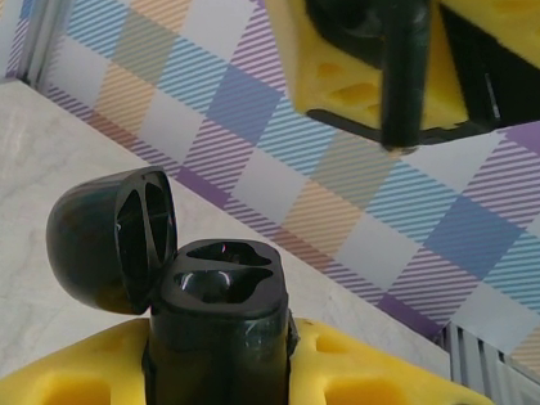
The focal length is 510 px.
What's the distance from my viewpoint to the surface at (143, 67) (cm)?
It's 73.5 cm away.
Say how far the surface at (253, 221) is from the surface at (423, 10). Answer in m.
Best guess: 0.710 m.
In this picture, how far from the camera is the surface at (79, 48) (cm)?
75.3 cm or so.
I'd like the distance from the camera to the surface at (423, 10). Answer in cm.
I'd estimate 6.4 cm.
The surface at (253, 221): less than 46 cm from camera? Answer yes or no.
no
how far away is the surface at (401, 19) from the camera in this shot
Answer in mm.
The camera is 64 mm from the surface at (401, 19).
